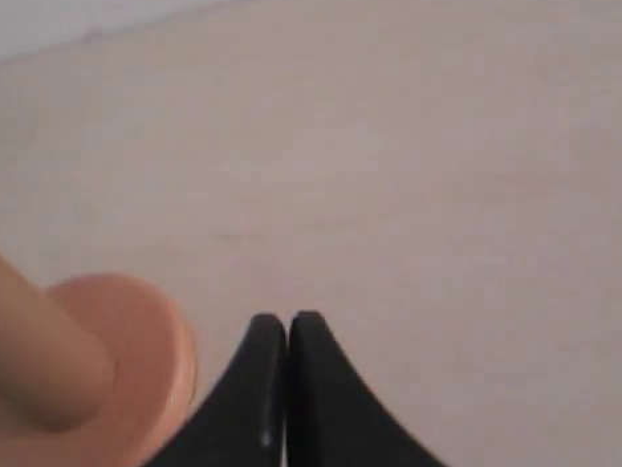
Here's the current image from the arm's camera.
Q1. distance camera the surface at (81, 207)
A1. roughly 18.1 inches

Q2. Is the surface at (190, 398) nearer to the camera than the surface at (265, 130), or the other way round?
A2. the surface at (190, 398)

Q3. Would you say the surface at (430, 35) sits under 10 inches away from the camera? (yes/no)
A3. no

